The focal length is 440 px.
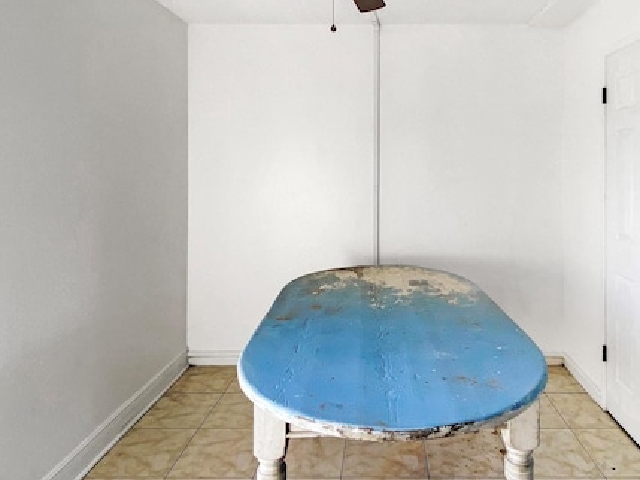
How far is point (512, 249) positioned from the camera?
300 centimetres

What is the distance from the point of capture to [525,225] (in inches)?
117

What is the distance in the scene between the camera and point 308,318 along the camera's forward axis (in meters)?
1.84

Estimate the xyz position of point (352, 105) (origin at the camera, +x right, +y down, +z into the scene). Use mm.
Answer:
(237, -953, 3022)

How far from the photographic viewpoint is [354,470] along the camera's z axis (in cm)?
218

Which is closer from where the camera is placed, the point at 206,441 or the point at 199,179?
the point at 206,441

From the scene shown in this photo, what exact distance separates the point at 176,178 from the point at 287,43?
1.20m

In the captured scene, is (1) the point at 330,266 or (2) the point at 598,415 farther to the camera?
(1) the point at 330,266

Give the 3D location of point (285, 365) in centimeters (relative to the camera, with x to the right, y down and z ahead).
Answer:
(-10, 37, 140)

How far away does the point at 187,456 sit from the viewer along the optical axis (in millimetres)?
2376

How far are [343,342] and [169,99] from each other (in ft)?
7.03

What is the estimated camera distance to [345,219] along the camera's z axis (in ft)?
10.3

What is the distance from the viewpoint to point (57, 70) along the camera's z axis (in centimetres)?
195

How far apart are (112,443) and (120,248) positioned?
0.98 meters

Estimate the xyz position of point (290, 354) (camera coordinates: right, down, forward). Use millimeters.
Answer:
(-87, 361, 1492)

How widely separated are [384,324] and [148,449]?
1497 millimetres

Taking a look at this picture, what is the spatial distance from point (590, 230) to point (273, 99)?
226 centimetres

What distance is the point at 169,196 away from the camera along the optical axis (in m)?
3.00

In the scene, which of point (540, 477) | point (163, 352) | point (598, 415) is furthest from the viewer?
point (163, 352)

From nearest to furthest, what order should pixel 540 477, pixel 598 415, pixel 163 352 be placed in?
pixel 540 477 → pixel 598 415 → pixel 163 352

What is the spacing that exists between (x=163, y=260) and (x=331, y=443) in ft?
4.94

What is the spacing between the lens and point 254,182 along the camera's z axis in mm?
3196

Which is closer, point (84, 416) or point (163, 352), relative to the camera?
point (84, 416)
